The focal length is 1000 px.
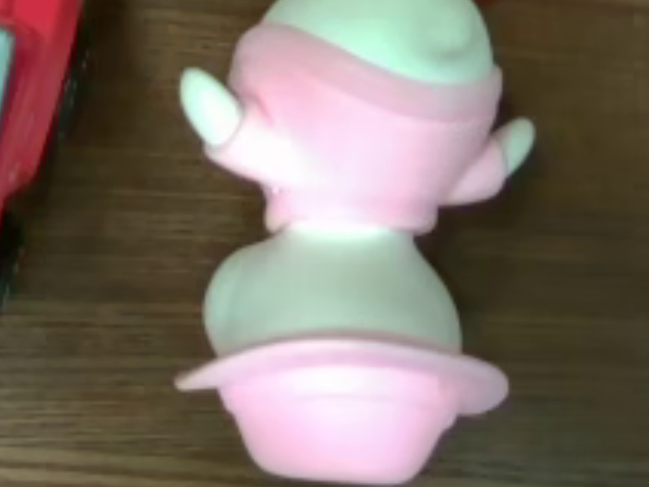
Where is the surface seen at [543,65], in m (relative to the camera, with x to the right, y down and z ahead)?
(0.052, -0.043, 0.242)

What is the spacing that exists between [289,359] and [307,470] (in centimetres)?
2.5

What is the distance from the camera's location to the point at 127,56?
0.214m

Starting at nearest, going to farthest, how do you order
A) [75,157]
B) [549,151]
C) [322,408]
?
[322,408], [75,157], [549,151]

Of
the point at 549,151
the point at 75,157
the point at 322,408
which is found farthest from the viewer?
the point at 549,151

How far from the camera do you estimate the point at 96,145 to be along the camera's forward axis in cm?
21.5

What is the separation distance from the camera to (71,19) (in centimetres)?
17.6

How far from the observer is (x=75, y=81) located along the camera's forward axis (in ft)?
0.693

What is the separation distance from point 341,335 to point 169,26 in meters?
0.081

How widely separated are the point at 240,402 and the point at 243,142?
50 mm

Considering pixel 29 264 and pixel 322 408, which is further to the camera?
pixel 29 264

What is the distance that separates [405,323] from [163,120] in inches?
2.84

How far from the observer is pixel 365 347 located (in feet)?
0.592

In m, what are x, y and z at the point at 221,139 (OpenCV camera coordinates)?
(-0.020, -0.020, 0.191)

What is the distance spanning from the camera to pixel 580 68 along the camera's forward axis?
245 millimetres

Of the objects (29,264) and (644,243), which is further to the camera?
(644,243)

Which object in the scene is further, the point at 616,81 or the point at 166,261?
the point at 616,81

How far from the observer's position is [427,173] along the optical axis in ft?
0.638

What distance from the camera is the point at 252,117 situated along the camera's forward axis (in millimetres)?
189

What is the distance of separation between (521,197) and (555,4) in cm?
4.7

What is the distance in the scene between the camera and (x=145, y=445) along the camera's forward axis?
0.757 ft

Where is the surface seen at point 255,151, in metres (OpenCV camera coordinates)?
(-0.014, -0.018, 0.191)

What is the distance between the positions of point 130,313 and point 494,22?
109mm
